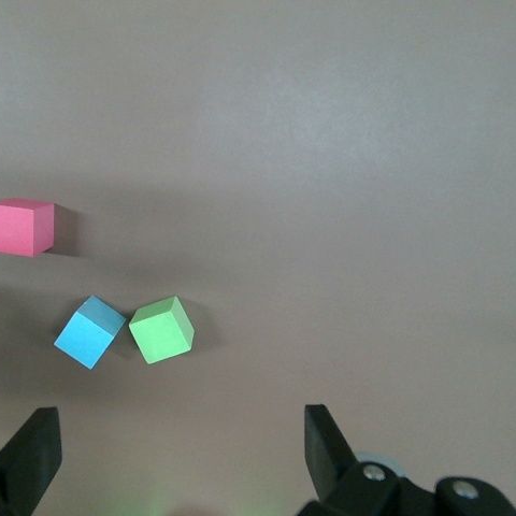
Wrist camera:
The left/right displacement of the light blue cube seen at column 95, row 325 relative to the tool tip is 13.2cm left.
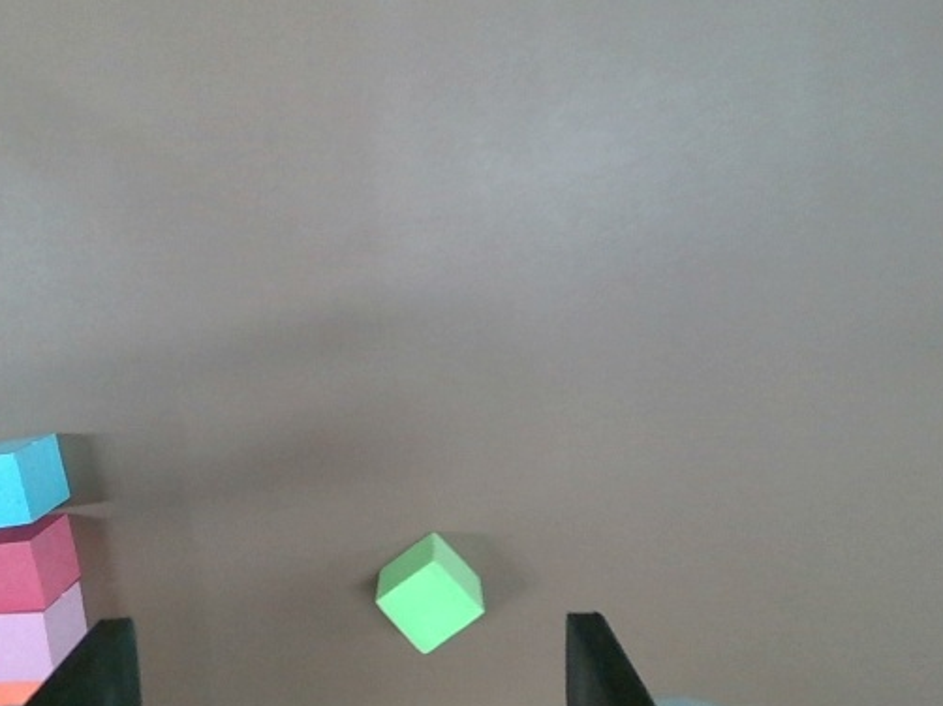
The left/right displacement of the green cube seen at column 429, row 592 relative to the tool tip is 3.5cm right.
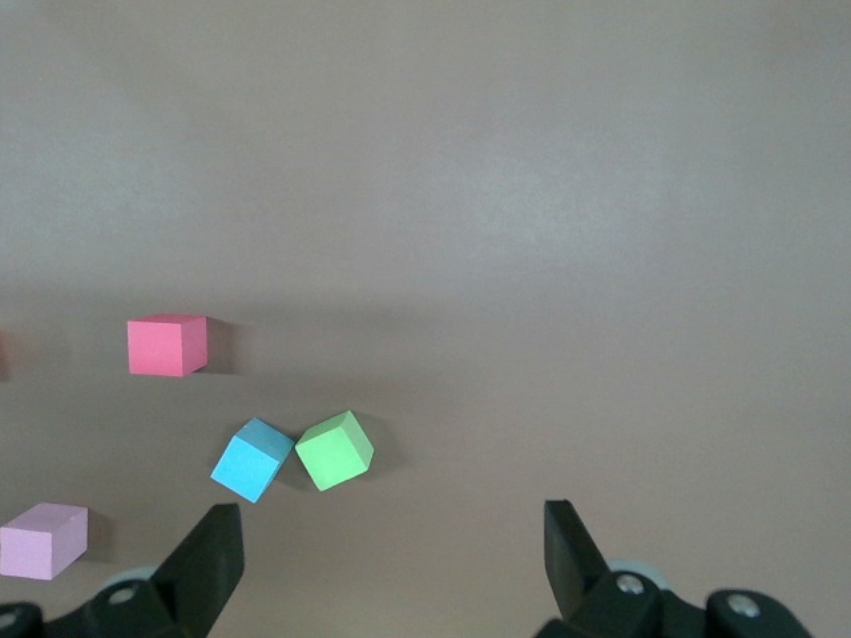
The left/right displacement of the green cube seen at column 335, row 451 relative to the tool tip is 8.7cm left.
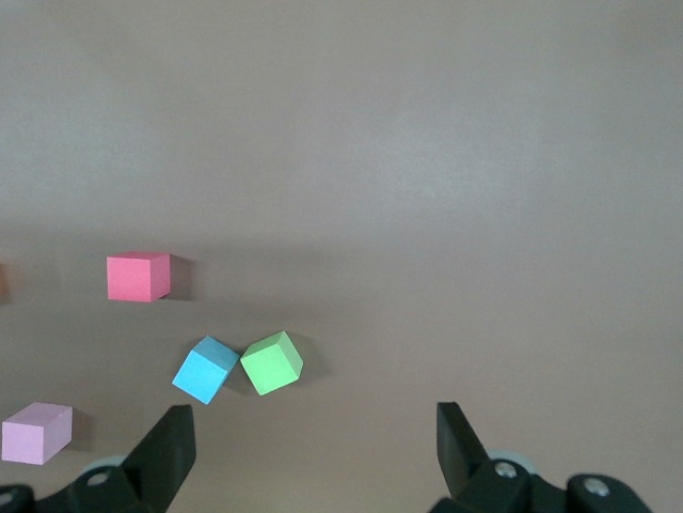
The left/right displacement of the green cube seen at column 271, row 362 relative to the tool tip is 8.4cm left.
